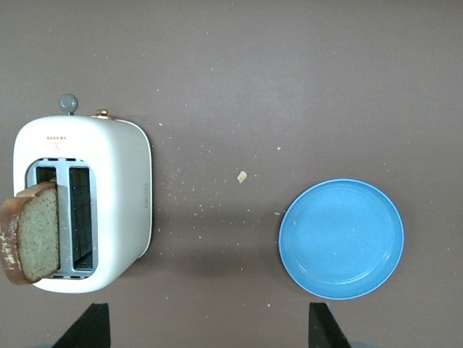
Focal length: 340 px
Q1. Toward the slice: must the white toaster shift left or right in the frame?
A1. Left

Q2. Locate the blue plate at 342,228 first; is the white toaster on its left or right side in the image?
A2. Left

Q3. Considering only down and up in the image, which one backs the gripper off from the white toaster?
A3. Down

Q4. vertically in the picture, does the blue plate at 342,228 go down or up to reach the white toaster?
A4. Up

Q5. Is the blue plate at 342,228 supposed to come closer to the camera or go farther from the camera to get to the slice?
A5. Closer

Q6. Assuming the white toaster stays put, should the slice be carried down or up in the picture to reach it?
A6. Up

